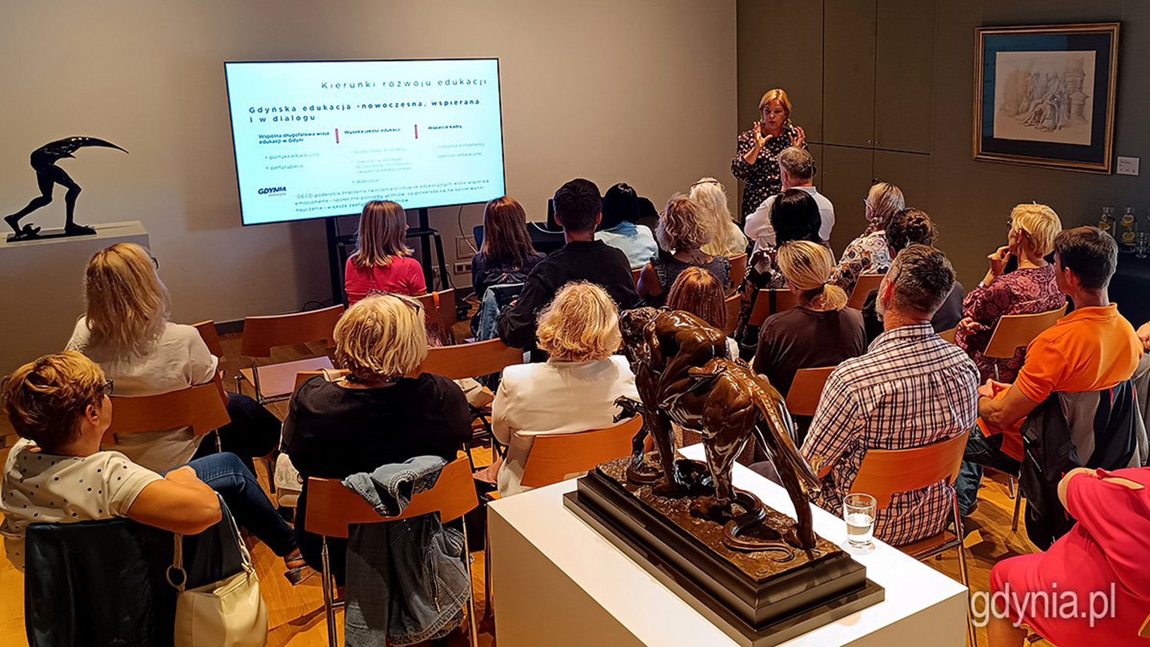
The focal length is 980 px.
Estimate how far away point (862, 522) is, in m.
1.893
